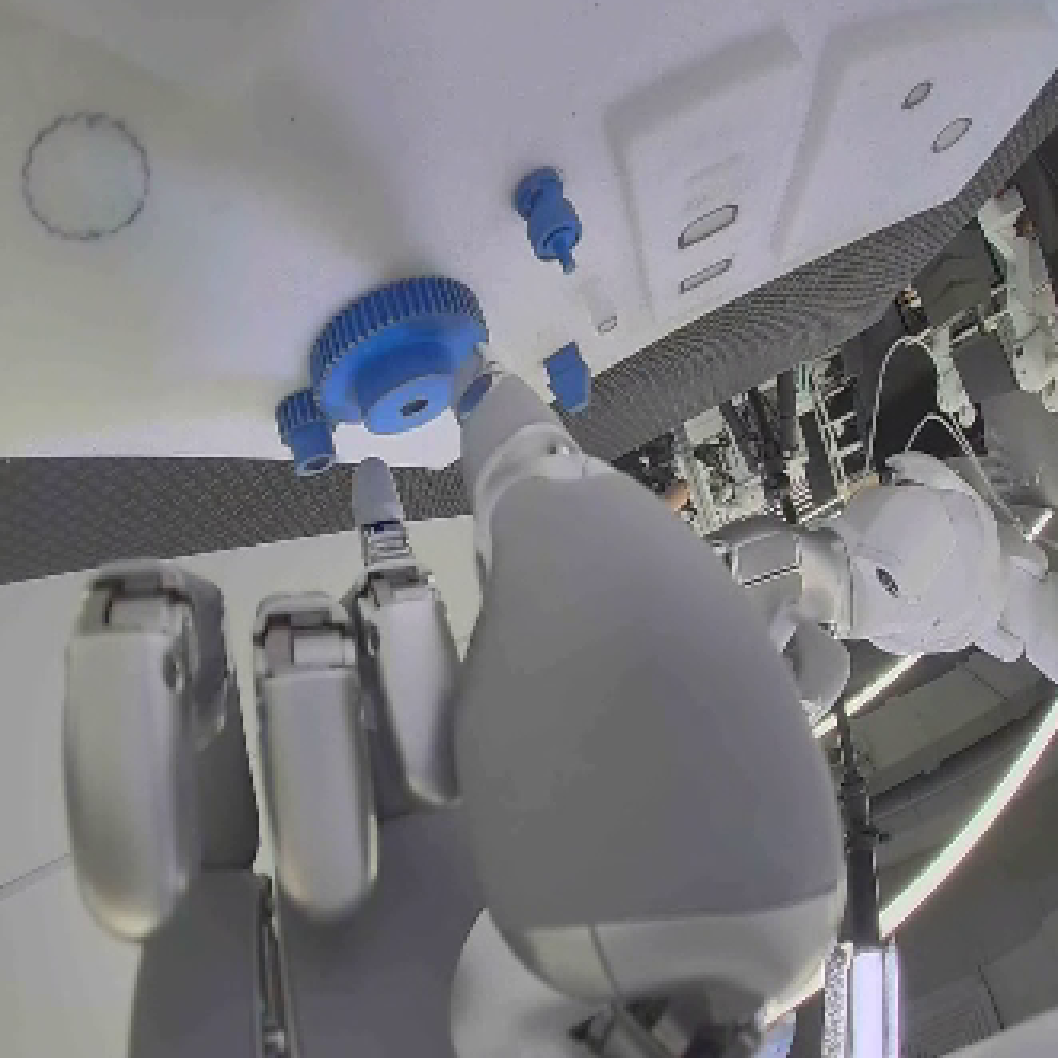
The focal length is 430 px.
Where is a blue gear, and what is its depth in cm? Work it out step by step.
Position in the image: (385, 362)
Opposite edges: (311, 386), (484, 328)
Apparent size = sqrt((484 - 311)^2 + (386 - 328)^2) = 182 px
True size: about 5.8 cm
Depth = focal length * true size / apparent size = 430 * 5.8 / 182 = 13.7 cm
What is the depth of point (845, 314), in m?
0.343
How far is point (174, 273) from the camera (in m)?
0.073
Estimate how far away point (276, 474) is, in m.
0.210
